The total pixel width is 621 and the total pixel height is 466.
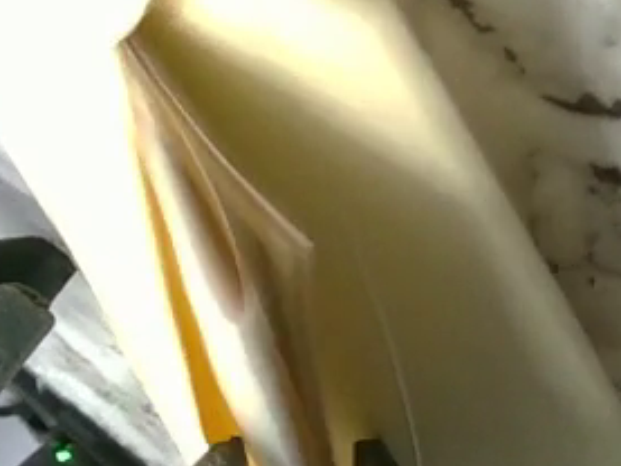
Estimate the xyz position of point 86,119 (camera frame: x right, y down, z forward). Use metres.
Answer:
(-0.032, -0.016, 0.130)

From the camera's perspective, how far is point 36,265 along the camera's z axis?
0.678ft

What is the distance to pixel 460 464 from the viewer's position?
105 mm

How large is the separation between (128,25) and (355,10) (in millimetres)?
36

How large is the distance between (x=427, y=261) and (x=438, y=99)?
0.018 meters

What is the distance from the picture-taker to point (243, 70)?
3.60 inches

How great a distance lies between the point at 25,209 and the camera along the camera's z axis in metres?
0.222

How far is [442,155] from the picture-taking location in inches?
3.07

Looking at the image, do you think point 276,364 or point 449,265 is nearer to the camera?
point 449,265

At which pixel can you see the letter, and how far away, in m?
[241,294], 0.114 m

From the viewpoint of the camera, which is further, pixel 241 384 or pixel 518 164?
pixel 241 384

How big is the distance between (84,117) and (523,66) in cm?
7.8

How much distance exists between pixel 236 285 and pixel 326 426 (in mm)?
25

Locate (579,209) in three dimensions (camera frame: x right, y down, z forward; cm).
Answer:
(2.3, -0.2, 7.4)

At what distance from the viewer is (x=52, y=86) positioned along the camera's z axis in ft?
0.443

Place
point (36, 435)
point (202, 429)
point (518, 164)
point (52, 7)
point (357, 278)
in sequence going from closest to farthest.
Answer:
point (518, 164), point (357, 278), point (52, 7), point (202, 429), point (36, 435)

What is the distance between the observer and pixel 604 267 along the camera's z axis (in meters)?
0.076

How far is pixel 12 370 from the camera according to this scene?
18.3 cm
